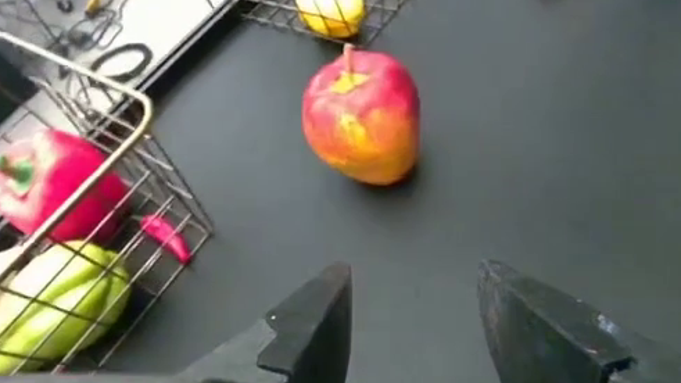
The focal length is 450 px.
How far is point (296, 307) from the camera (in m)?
0.079
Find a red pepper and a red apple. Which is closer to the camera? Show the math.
Red pepper: pixel (49, 163), depth: about 30.3 cm
Red apple: pixel (359, 97), depth: about 26.4 cm
Depths: 26.4 < 30.3
Answer: red apple
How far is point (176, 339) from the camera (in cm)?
29.8
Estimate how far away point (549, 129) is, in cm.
32.4
